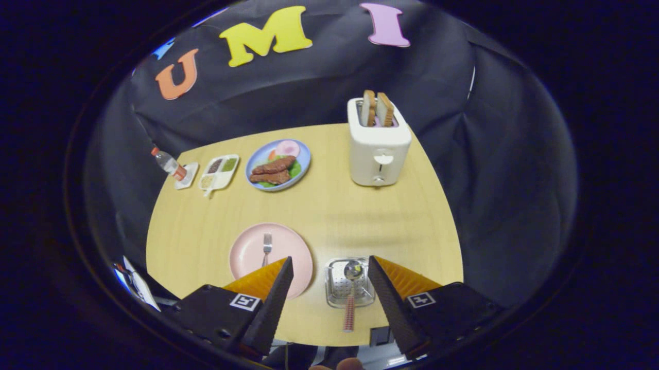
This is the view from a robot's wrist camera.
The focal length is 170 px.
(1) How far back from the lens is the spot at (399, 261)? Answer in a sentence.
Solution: The image puts the spot at (399, 261) at a depth of 0.30 metres.
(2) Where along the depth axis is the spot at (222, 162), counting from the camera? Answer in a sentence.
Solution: From where the picture was taken, the spot at (222, 162) is about 0.50 metres away.
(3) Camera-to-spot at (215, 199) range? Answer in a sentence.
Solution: The distance from the camera to the spot at (215, 199) is 0.43 metres.
